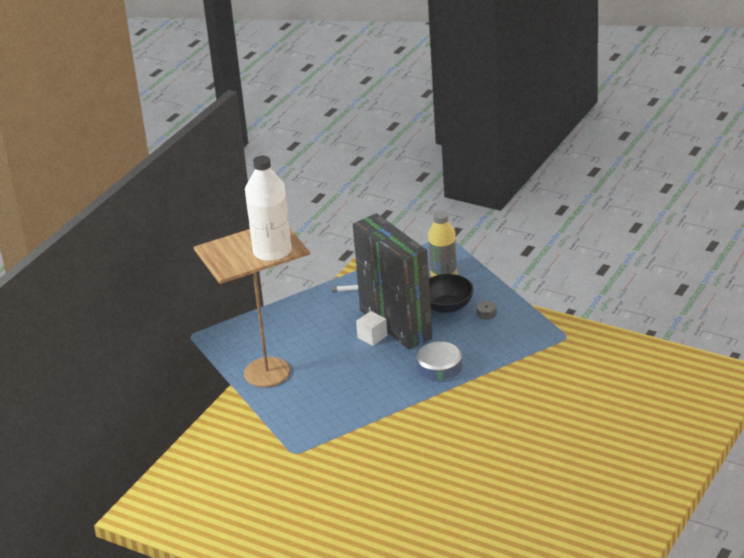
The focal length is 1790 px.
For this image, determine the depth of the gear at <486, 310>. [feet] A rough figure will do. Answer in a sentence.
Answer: Relative to the camera, the gear at <486, 310> sits at a depth of 11 feet.
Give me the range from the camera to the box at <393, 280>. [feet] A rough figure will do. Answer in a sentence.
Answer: In this image, the depth of the box at <393, 280> is roughly 11 feet.
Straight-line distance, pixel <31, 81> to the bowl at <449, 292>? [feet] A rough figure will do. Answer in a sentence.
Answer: The estimated distance from the bowl at <449, 292> to pixel <31, 81> is 6 feet.
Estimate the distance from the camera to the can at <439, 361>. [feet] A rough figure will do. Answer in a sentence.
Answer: The distance between the lens and the can at <439, 361> is 11 feet.
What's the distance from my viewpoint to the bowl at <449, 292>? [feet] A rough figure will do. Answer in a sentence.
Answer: The bowl at <449, 292> lies at roughly 12 feet from the camera.
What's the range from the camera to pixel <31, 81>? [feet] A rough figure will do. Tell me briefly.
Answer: Pixel <31, 81> appears at a camera distance of 16 feet.
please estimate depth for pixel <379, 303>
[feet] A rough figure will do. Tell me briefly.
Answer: The distance from the camera to pixel <379, 303> is 11 feet.
